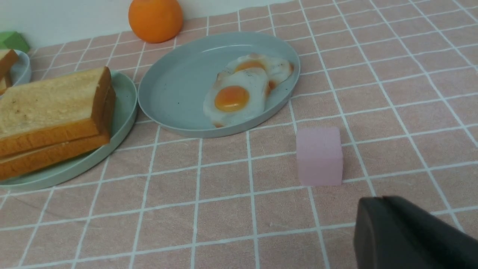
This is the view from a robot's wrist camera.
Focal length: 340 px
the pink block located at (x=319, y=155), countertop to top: 3.5 cm
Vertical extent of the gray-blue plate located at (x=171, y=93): 1.5 cm
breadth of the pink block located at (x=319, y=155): 3.4 cm
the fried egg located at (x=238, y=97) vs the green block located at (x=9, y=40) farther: the green block
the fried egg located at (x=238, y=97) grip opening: 6.9 cm
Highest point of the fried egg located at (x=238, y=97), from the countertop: 1.8 cm
